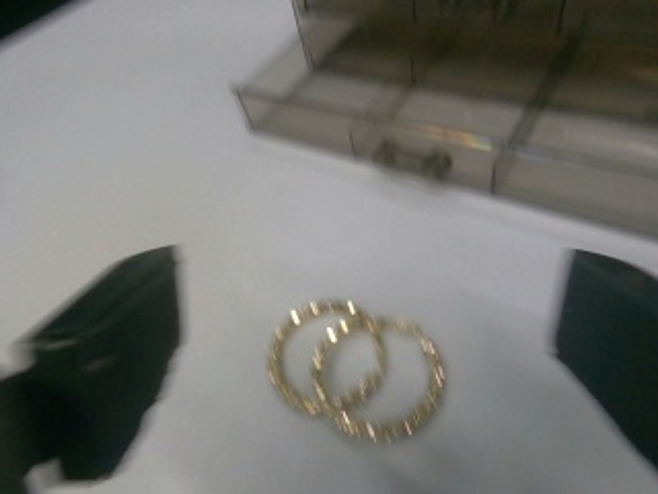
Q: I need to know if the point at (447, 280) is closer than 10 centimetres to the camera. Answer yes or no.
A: No
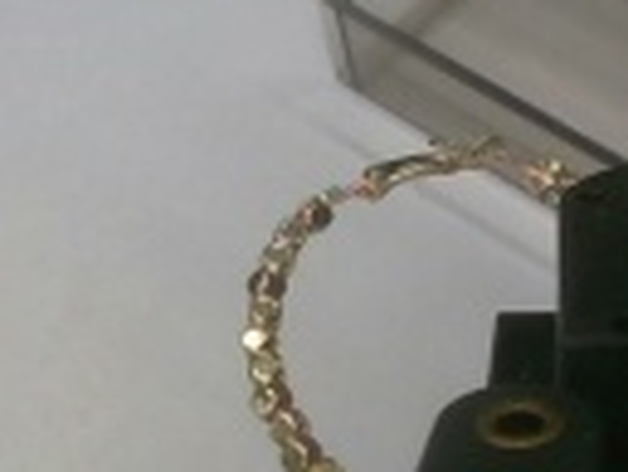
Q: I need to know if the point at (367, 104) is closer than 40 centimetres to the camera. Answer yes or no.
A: Yes
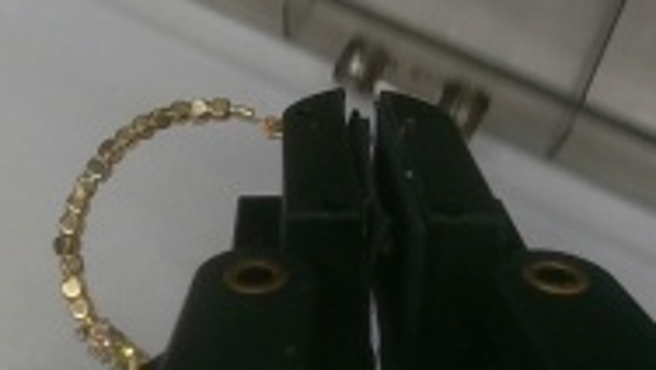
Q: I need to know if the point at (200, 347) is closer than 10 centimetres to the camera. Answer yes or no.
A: Yes
